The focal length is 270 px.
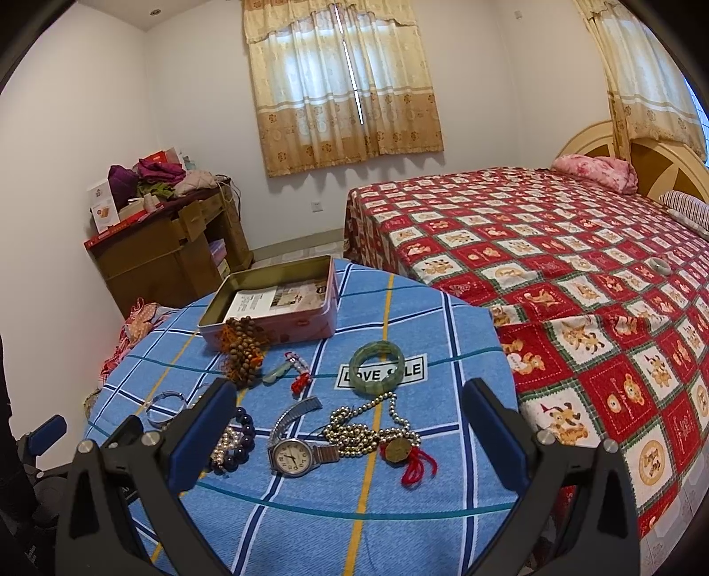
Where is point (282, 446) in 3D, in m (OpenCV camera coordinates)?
(-0.053, 0.121, 0.201)

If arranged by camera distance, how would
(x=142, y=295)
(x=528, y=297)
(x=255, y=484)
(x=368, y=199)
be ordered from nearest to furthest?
(x=255, y=484), (x=528, y=297), (x=368, y=199), (x=142, y=295)

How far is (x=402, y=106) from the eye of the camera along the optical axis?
173.8cm

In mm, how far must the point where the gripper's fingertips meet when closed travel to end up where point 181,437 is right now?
83

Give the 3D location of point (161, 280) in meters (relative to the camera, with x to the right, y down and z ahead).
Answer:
(-0.907, -0.107, 1.114)

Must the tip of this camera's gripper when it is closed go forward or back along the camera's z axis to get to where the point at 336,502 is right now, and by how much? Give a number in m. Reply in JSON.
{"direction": "forward", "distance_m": 0.034}

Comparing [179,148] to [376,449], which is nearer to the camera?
[376,449]

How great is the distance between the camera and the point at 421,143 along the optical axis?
6.301 ft

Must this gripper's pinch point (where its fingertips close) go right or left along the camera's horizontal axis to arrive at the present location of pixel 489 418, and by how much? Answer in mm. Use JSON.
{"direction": "right", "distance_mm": 49}

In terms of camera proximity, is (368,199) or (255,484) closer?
(255,484)

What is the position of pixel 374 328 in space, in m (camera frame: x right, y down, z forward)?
(0.035, 0.032, 0.336)

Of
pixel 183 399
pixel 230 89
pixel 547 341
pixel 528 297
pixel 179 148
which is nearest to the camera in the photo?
pixel 547 341

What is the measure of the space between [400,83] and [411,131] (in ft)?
1.446

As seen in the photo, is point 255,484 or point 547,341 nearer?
point 255,484

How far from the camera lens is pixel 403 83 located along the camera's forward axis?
163.0 centimetres

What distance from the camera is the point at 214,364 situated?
1.115 feet

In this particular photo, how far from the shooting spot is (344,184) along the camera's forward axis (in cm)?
211.9

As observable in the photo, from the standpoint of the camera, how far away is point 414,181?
1.227 meters

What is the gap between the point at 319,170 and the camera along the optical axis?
6.645 feet

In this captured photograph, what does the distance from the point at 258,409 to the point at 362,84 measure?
2.291m

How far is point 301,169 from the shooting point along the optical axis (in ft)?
6.396

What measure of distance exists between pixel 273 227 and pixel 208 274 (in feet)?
3.360

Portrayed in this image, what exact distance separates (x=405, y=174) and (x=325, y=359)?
7.258ft

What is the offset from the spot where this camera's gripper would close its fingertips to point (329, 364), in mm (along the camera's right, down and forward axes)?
(-21, 34, 176)

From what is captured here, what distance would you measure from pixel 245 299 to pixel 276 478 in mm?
333

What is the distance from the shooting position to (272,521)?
0.150m

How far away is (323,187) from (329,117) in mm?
605
